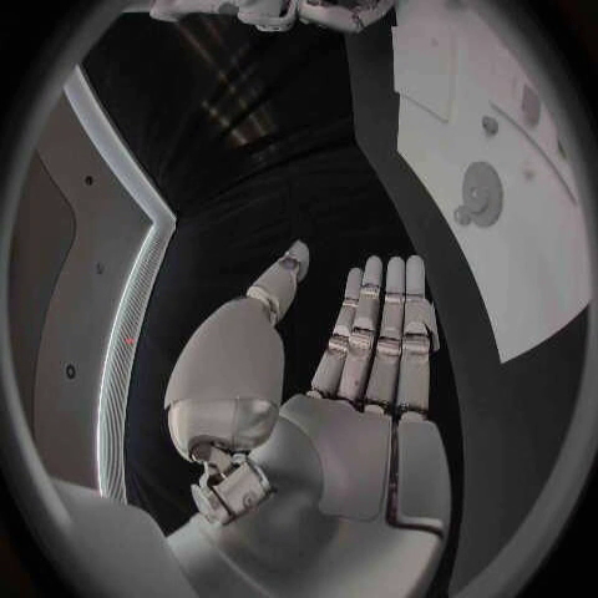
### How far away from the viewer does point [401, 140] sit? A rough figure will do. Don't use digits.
two hundred sixty-nine millimetres

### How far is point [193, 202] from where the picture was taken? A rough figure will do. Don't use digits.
one thousand five hundred sixty-two millimetres

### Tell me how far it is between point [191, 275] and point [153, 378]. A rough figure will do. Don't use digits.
six hundred eighty-five millimetres

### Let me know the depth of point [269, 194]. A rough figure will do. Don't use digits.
one thousand two hundred twenty-two millimetres

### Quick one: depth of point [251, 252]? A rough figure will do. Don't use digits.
one thousand thirty-six millimetres

